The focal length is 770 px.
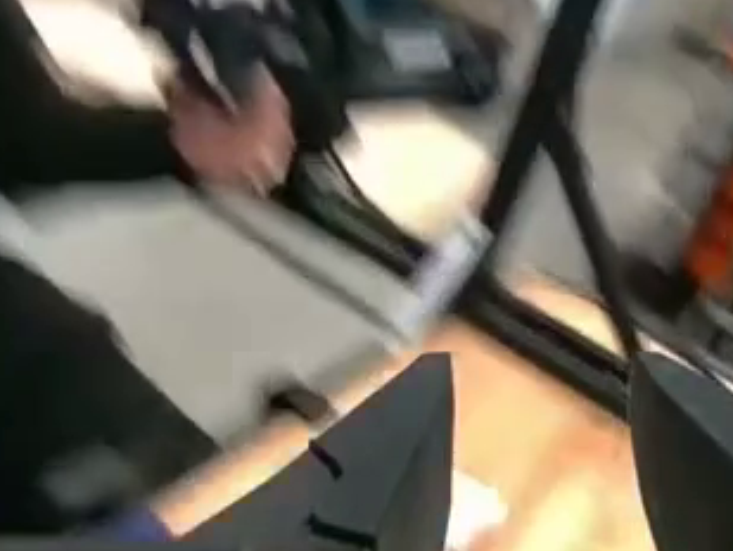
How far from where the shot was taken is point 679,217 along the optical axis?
2332mm

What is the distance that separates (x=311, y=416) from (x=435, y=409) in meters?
0.521

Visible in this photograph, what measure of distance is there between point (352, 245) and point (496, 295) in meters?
0.166

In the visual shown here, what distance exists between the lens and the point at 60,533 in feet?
1.410

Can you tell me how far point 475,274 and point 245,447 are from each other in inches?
11.57

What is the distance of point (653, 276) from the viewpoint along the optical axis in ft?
7.960

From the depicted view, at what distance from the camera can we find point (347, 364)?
0.662m

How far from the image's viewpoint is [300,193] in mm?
872

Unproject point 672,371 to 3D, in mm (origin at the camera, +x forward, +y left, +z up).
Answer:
(90, -37, -12)

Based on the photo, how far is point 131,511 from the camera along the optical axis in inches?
17.82

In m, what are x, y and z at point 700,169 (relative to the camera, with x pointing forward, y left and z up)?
(2.256, -1.032, 0.325)

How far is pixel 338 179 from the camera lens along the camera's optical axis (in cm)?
87.7

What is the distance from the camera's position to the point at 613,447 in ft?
2.163

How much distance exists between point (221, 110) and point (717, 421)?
0.482 meters

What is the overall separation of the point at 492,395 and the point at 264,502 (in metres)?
0.631

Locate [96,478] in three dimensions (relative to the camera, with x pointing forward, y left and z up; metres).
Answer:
(0.440, 0.144, -0.109)

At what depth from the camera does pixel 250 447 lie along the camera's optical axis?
0.560m

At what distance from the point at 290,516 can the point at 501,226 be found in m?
0.675
